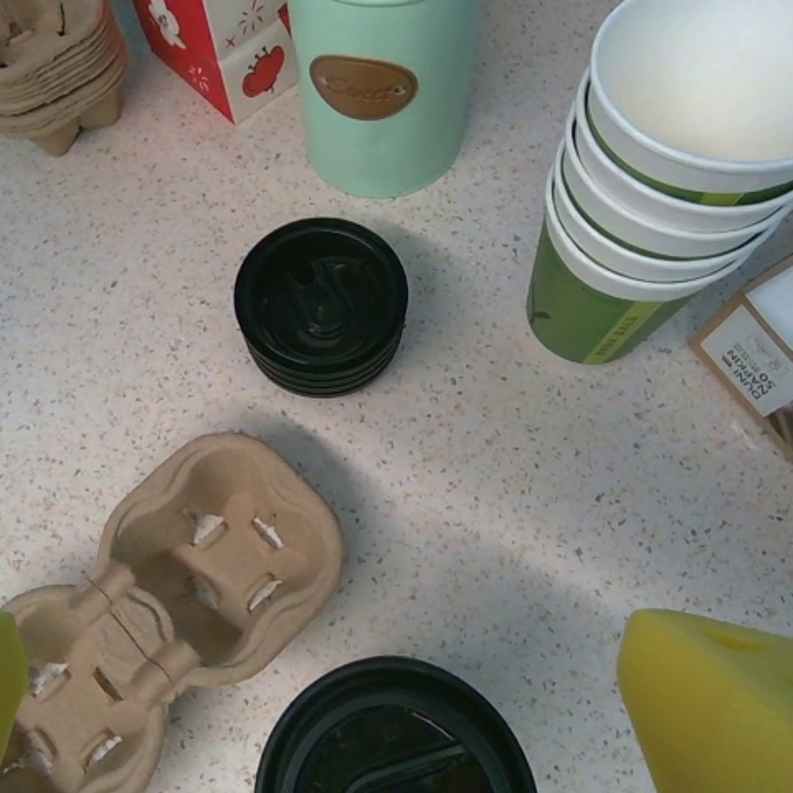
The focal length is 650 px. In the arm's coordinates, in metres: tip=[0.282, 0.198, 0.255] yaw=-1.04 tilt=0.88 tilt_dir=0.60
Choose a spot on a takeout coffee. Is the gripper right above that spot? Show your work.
Takeout coffee: pixel (394, 734)
Spot straight below the gripper: (350, 668)
Offset right in the image ≈ 0.013 m
Offset up in the image ≈ -0.019 m
Image right, in the arm's axes = (cos(yaw), sin(yaw)) = (cos(-1.04), sin(-1.04)) = (0.506, -0.862)
Image up, in the arm's axes = (-sin(yaw), cos(yaw)) = (0.862, 0.506)
Move = offset right × image right + offset up × image up = 0.013 × (0.506, -0.862) + (-0.019) × (0.862, 0.506) = (-0.010, -0.021) m
Target = tip + move = (0.282, 0.198) + (-0.010, -0.021) = (0.272, 0.177) m
Distance to move = √((-0.010)² + (-0.021)²) = 0.023 m
Lined up (within 0.02 m)? 0.023 ≥ 0.02, so no
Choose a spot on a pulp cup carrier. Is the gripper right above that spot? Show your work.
Pulp cup carrier: pixel (217, 554)
Spot straight below the gripper: (350, 668)
Offset right in the image ≈ -0.073 m
Offset up in the image ≈ 0.059 m
Image right, in the arm's axes = (cos(yaw), sin(yaw)) = (cos(-1.04), sin(-1.04)) = (0.506, -0.862)
Image up, in the arm's axes = (-sin(yaw), cos(yaw)) = (0.862, 0.506)
Move = offset right × image right + offset up × image up = -0.073 × (0.506, -0.862) + 0.059 × (0.862, 0.506) = (0.014, 0.093) m
Target = tip + move = (0.282, 0.198) + (0.014, 0.093) = (0.296, 0.291) m
Distance to move = √(0.014² + 0.093²) = 0.094 m
Lined up (within 0.02 m)? 0.094 ≥ 0.02, so no
